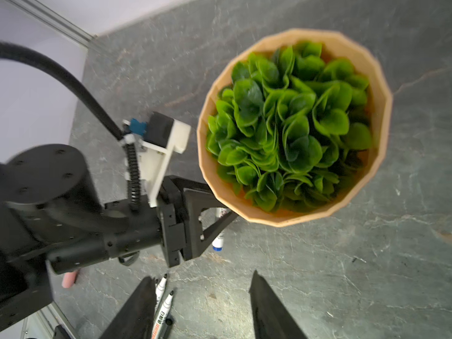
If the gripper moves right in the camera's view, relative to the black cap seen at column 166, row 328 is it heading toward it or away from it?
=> away from it
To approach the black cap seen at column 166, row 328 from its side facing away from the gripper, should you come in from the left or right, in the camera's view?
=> left
